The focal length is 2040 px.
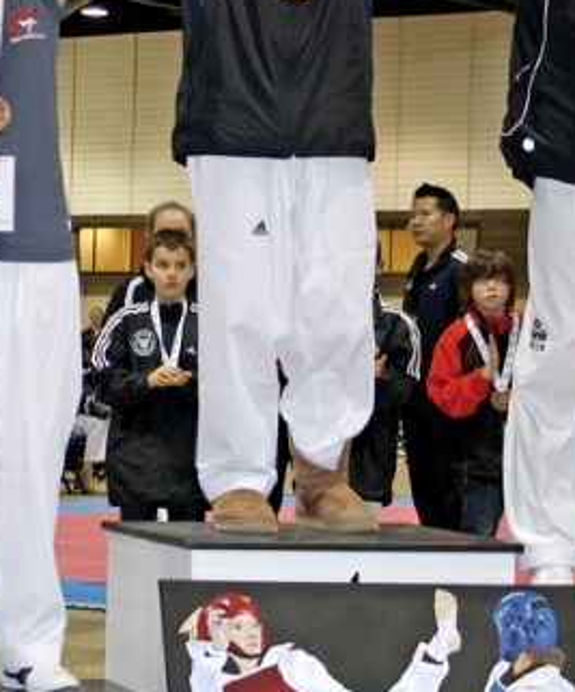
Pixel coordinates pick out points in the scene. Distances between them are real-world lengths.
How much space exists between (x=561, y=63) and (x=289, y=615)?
1.60 meters

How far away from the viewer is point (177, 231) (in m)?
7.39

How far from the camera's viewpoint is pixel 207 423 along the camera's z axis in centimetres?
493

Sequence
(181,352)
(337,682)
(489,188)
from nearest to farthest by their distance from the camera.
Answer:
(337,682)
(181,352)
(489,188)

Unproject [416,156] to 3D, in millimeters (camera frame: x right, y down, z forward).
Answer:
(1659, -2434, 26061)

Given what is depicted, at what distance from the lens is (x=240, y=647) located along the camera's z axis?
4.34 metres

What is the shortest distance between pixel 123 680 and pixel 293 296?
1012 millimetres

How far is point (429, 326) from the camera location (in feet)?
30.3

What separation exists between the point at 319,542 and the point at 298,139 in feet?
3.13

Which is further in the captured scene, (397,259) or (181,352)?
(397,259)

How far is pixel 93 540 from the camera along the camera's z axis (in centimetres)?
1293

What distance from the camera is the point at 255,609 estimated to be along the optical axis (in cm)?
437

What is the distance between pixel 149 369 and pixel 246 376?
2.45 m

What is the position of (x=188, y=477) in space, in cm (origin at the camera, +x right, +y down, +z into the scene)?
(-35, 47, 730)

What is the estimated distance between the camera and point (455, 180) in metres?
26.0

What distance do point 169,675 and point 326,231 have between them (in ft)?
3.83

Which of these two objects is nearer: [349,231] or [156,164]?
[349,231]

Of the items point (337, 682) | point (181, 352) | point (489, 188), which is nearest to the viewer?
point (337, 682)

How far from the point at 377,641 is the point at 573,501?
0.87 meters

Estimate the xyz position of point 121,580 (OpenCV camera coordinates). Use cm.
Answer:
(-41, 57, 501)

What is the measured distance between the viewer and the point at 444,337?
28.6 feet

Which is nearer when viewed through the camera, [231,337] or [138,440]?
[231,337]

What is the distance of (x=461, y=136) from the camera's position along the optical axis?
25.8 metres
